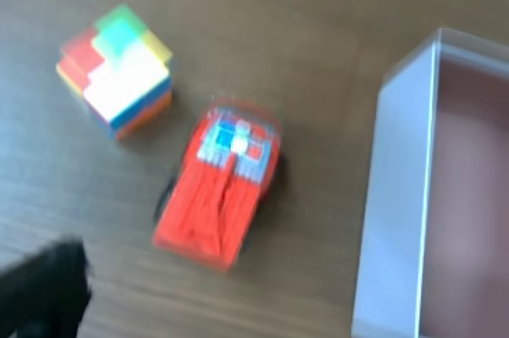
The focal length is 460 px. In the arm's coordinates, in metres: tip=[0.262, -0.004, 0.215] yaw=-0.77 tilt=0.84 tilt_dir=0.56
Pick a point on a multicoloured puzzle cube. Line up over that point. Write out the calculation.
Multicoloured puzzle cube: pixel (115, 66)
Spot straight below the gripper: (226, 264)
Offset right in the picture ≈ -0.075 m
Offset up in the picture ≈ 0.116 m
Picture right, in the arm's axes = (cos(yaw), sin(yaw)) = (cos(-0.77), sin(-0.77)) = (0.718, -0.696)
Picture up, in the arm's axes = (-sin(yaw), cos(yaw)) = (0.696, 0.718)
Move = offset right × picture right + offset up × picture up = -0.075 × (0.718, -0.696) + 0.116 × (0.696, 0.718) = (0.027, 0.135) m
Target = tip + move = (0.262, -0.004) + (0.027, 0.135) = (0.289, 0.131) m
Distance to move = √(0.027² + 0.135²) = 0.138 m
Lined up before the move (within 0.02 m)? 0.138 ≥ 0.02, so no
